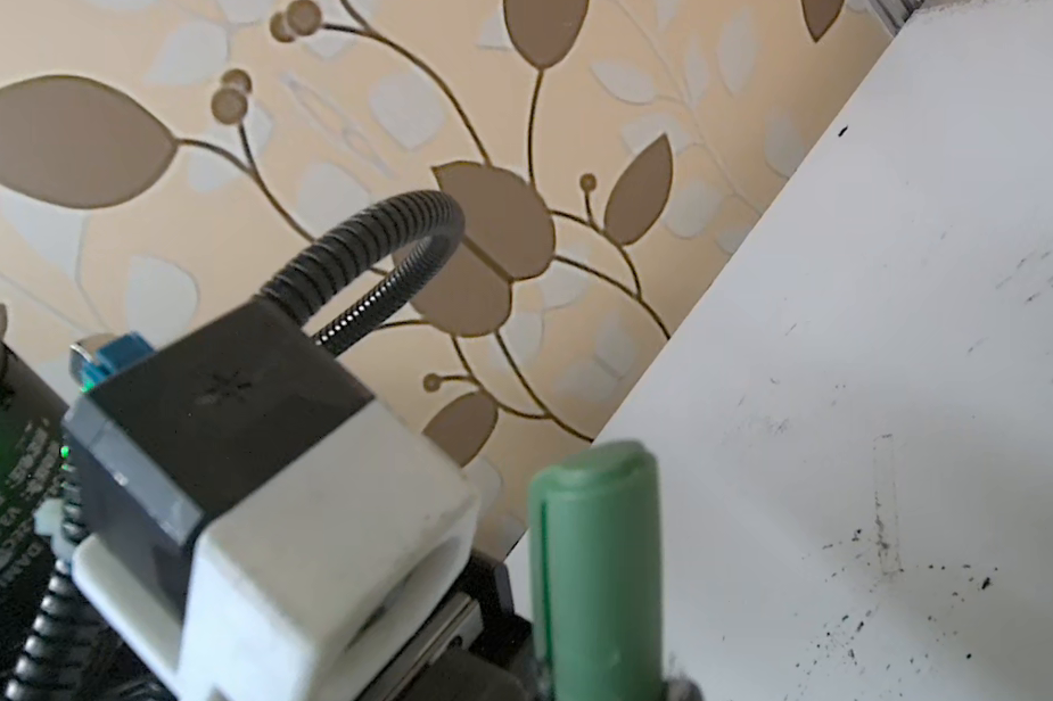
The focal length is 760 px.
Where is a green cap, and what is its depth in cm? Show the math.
Pixel: (619, 476)
Endpoints: (551, 687), (662, 683)
Apparent size = sqrt((662 - 551)^2 + (687 - 683)^2) = 111 px
Real size ≈ 1.3 cm
Distance = focal length * real size / apparent size = 760 * 1.3 / 111 = 8.9 cm
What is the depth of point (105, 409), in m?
0.095
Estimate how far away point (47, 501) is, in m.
0.155
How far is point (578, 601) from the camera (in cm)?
8.3
